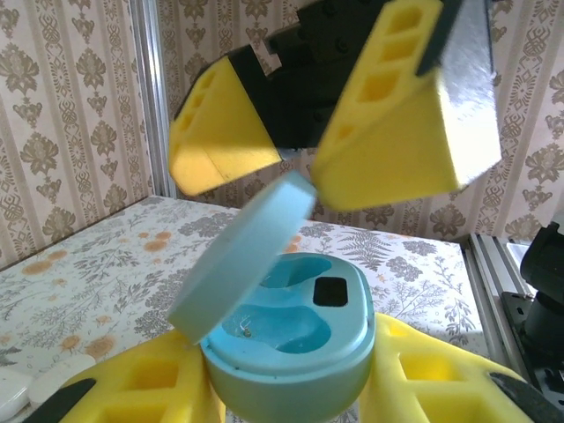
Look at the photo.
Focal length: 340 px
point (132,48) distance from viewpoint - 74.4 cm
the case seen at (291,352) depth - 6.7 cm
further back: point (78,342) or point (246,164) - point (78,342)
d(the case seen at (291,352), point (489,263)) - 63.4 cm
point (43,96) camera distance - 57.9 cm
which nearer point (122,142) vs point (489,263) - point (489,263)
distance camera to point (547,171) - 61.2 cm
